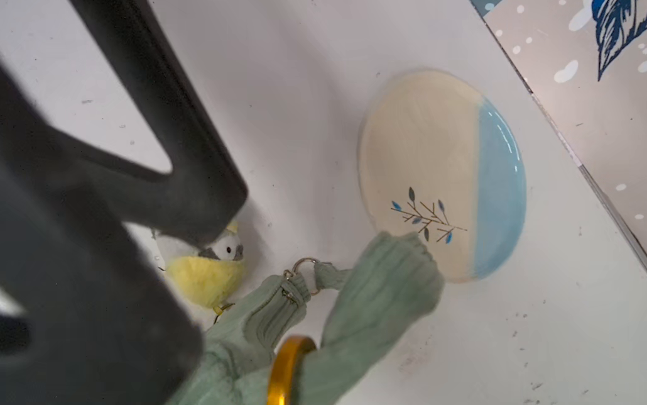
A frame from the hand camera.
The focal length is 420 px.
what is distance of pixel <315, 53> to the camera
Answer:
About 0.428 m.
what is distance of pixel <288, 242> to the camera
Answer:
About 0.372 m.
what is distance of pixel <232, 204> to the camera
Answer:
About 0.084 m.
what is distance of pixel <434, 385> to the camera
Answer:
About 0.407 m.
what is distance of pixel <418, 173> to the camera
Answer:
About 0.442 m.
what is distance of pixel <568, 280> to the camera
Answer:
About 0.518 m.
